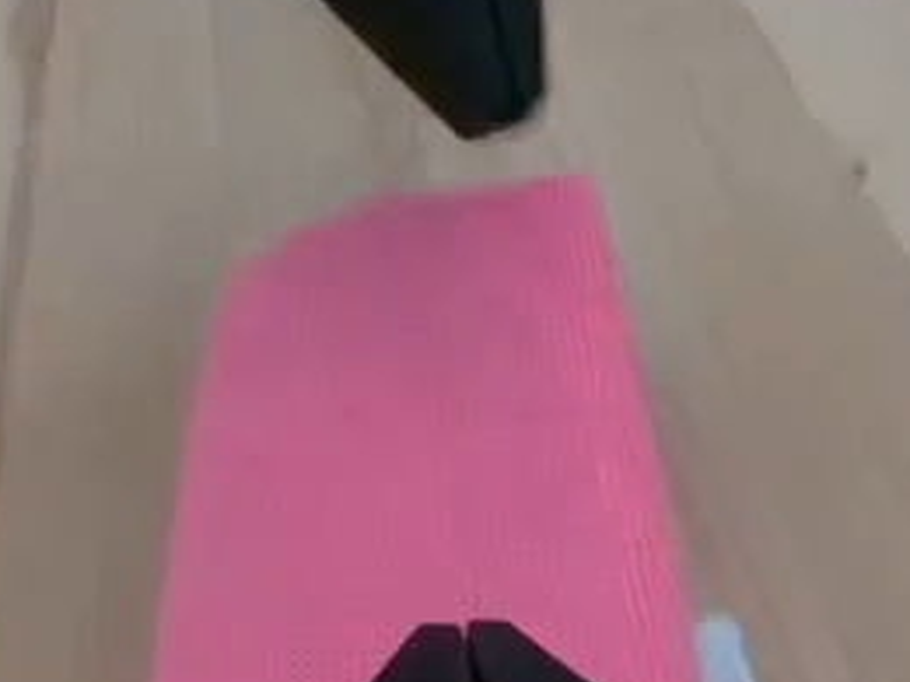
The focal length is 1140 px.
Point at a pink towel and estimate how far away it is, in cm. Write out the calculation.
Location: (425, 466)
Edges: (169, 571), (658, 464)
Span in the image = sqrt((658 - 169)^2 + (571 - 464)^2) = 501 px
Actual span: about 8.5 cm
Distance from the camera = focal length * actual span / span in the image = 1140 * 8.5 / 501 = 19.3 cm
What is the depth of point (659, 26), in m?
0.295
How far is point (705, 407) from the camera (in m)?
0.211
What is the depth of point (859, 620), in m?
0.181
